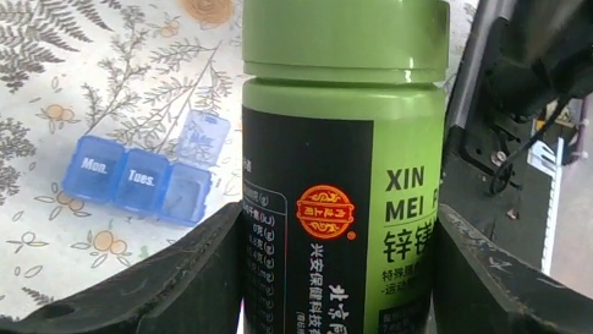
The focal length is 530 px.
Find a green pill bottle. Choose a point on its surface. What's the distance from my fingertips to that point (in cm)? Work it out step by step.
Where the fingertips would meet: at (337, 216), depth ≈ 14.9 cm
Green pill bottle: at (344, 218), depth ≈ 11.2 cm
Ahead = object depth - fingertip depth = 11.2 - 14.9 = -3.7 cm
Right of the fingertips ≈ 0.2 cm
Down from the fingertips ≈ -0.4 cm
Total distance = √(ahead² + right² + down²) = √((-3.7)² + 0.2² + (-0.4)²) = 3.7 cm
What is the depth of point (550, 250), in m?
0.489
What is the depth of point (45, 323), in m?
0.064
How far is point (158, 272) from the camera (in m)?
0.092
